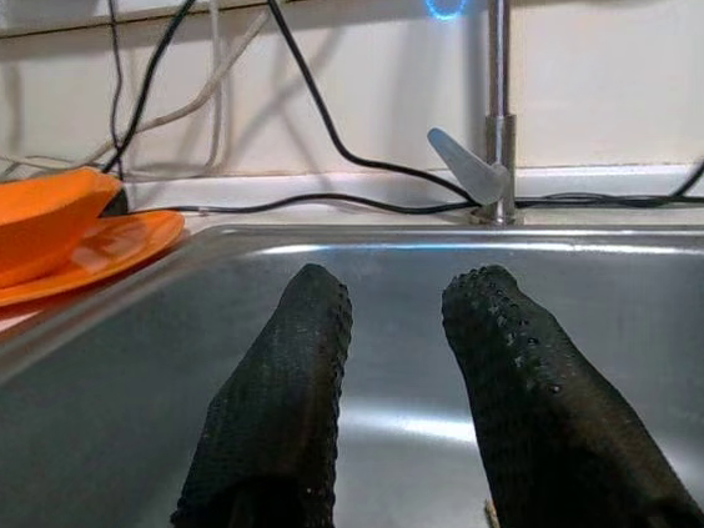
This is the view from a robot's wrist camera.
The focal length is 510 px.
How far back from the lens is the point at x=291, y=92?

49.6 centimetres.

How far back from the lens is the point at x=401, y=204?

48.5 centimetres.

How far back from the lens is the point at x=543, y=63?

42.1 centimetres.

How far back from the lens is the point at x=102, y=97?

55.1 centimetres.

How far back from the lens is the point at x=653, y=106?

41.4 centimetres.

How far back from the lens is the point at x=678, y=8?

37.9 centimetres.

